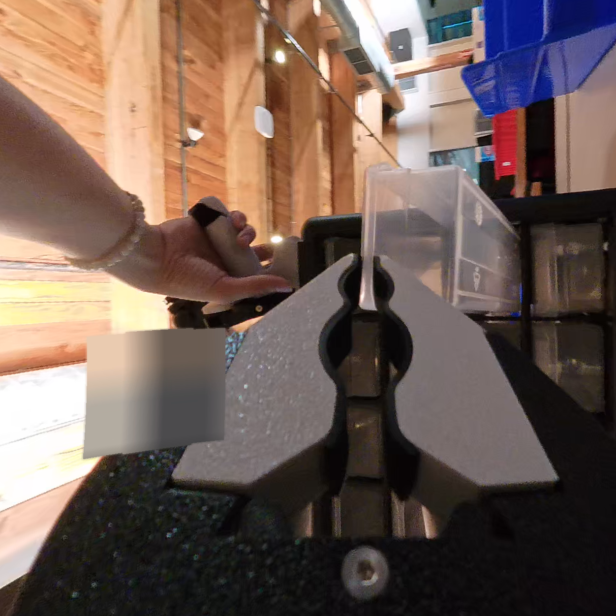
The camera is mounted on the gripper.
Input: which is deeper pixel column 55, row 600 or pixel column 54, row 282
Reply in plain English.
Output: Pixel column 54, row 282 is the farther one.
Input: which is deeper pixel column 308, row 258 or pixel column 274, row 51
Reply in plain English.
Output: Pixel column 274, row 51 is the farther one.
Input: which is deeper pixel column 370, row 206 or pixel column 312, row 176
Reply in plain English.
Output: Pixel column 312, row 176 is the farther one.
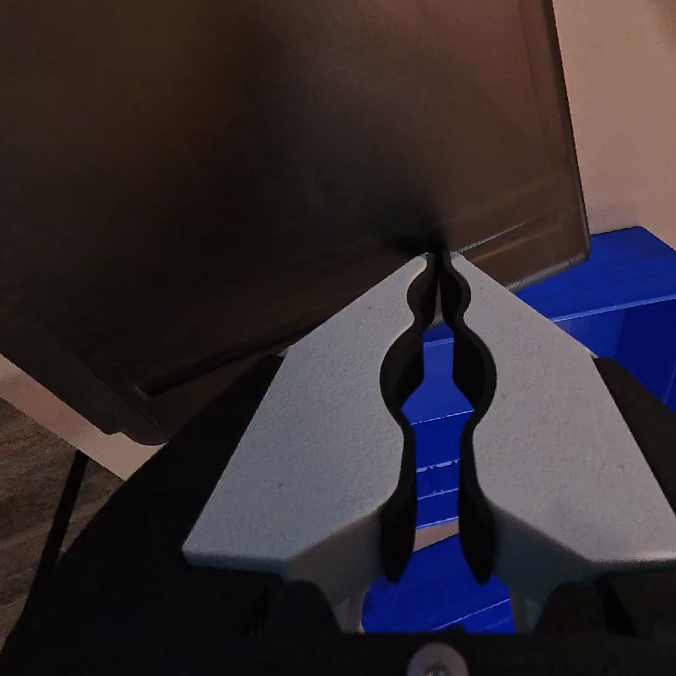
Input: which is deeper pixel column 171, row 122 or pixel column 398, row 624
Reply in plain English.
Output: Pixel column 398, row 624 is the farther one.
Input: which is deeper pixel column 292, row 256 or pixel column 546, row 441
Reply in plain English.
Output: Pixel column 292, row 256 is the farther one.
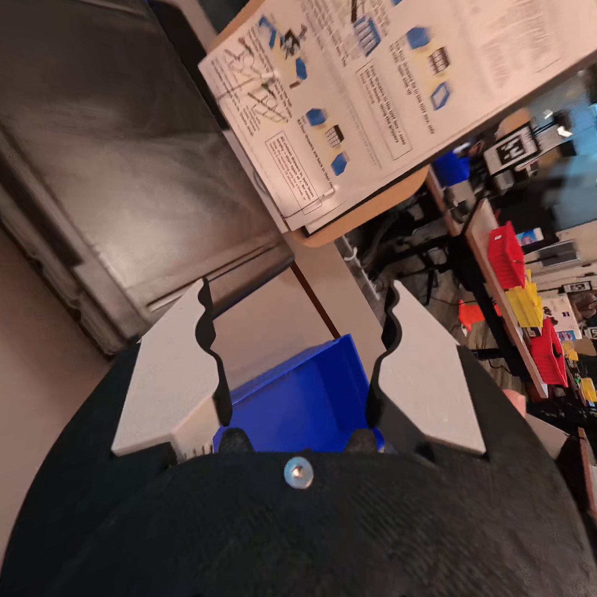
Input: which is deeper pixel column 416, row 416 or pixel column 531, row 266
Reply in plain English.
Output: Pixel column 531, row 266 is the farther one.
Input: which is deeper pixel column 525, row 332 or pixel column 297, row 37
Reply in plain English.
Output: Pixel column 525, row 332 is the farther one.
